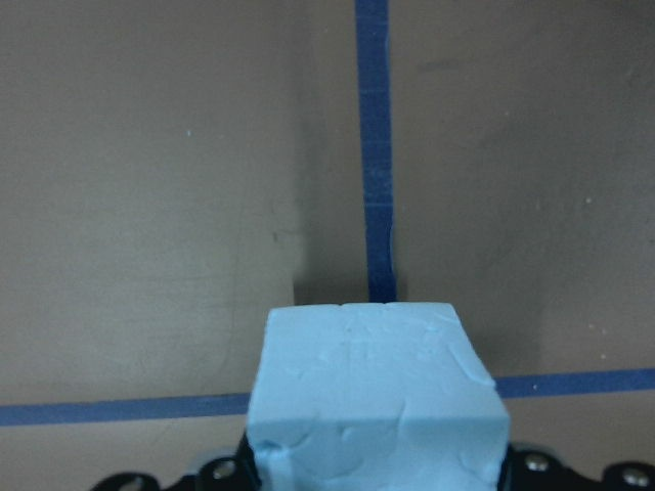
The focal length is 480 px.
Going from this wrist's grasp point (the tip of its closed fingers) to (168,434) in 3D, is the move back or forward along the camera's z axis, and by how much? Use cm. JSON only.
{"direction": "forward", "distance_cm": 3.0}

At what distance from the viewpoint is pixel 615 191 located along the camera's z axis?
15.8 cm

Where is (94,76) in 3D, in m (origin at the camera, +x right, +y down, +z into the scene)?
(-0.073, -0.054, 0.148)

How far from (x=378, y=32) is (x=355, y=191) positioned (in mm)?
49

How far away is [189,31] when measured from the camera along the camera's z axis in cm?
14.4

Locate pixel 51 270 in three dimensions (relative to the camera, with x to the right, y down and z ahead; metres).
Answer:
(-0.099, 0.008, 0.169)

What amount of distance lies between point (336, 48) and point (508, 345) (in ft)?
0.40

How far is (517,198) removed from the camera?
0.16 meters

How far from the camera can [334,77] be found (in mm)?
147

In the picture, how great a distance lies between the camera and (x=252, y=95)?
0.490ft

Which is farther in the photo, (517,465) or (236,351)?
(236,351)

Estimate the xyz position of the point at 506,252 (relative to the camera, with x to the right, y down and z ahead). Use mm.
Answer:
(61, 2, 165)

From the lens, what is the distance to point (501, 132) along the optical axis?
0.15 metres

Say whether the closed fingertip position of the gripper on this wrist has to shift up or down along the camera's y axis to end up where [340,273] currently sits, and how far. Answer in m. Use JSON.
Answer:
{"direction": "up", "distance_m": 0.048}

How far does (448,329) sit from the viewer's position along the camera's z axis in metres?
0.14

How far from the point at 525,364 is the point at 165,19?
171 mm

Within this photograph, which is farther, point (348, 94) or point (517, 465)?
point (348, 94)

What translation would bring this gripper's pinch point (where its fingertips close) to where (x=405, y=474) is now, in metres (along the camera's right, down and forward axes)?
(0.005, -0.006, -0.053)

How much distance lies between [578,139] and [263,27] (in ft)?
0.35

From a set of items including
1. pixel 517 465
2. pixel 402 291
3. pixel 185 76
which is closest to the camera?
pixel 517 465

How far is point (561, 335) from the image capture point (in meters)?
0.17

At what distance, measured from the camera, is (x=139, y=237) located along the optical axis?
0.539 ft

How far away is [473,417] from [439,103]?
0.09m

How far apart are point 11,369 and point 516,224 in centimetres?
19.4

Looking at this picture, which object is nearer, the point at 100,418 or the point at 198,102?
the point at 198,102

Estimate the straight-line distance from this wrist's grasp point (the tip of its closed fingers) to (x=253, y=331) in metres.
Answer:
0.05

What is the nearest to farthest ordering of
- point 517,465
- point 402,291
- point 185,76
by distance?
point 517,465, point 185,76, point 402,291
